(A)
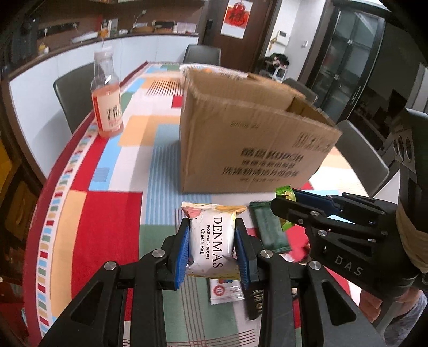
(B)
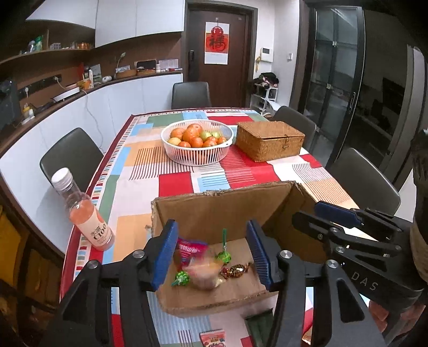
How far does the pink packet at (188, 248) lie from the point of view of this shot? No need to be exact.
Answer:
10 in
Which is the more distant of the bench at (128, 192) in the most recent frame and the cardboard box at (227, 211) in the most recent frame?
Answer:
The bench
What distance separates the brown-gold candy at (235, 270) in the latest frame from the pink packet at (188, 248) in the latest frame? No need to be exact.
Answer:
4 in
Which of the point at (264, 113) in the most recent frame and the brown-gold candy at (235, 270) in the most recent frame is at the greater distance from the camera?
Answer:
The point at (264, 113) in the most recent frame
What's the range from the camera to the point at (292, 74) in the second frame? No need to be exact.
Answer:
58 in
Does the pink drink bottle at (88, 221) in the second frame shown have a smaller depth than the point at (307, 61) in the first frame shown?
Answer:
Yep
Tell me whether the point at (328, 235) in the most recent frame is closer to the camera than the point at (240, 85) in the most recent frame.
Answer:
Yep
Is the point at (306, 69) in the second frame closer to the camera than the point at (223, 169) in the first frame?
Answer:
Nope
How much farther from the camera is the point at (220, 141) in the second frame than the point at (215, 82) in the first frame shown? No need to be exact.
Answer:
12 in
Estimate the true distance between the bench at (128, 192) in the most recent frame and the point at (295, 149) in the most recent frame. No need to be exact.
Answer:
24 in
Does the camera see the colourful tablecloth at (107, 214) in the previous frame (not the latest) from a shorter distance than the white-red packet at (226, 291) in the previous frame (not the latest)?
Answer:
Nope
